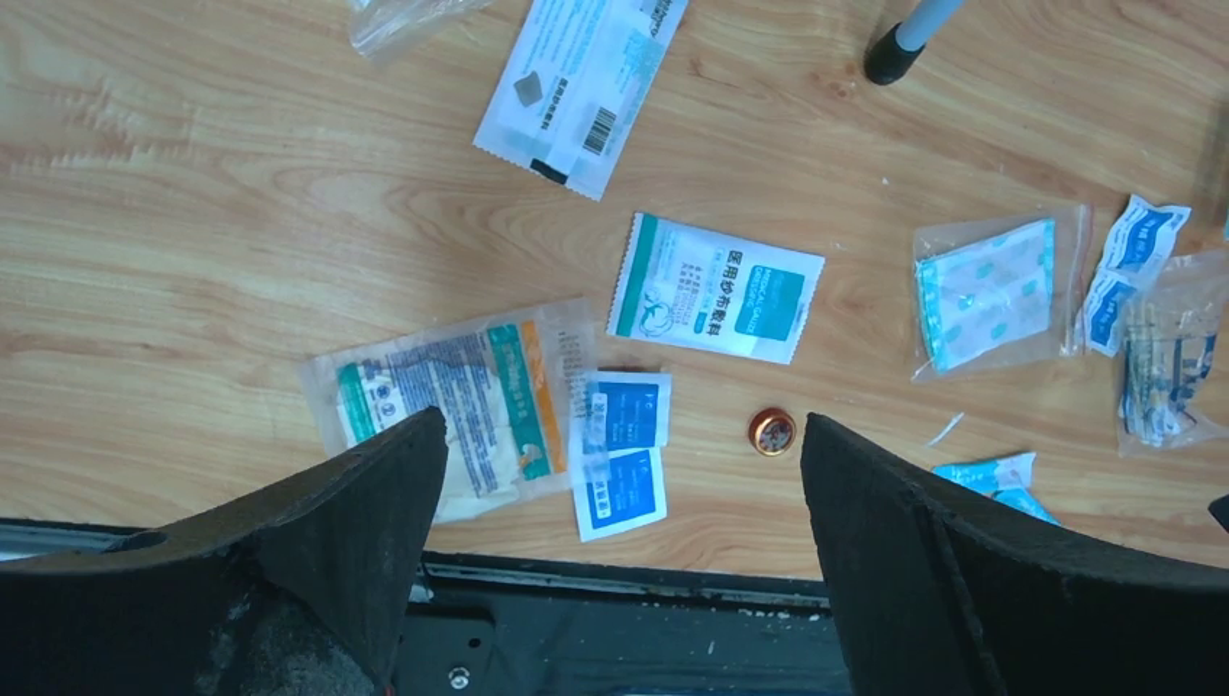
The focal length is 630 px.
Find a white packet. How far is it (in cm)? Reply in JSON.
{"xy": [715, 293], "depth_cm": 31.0}
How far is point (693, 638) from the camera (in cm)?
37.9
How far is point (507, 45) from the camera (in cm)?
25.6
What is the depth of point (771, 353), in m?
0.33
